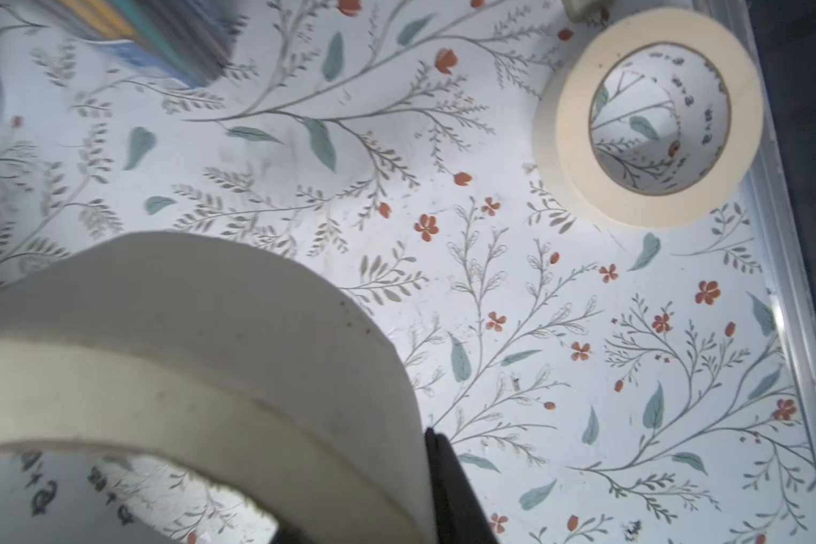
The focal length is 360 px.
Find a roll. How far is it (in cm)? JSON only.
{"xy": [649, 118], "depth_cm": 24.4}
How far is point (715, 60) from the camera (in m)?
0.213
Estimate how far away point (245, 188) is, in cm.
25.6
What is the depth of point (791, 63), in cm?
25.9
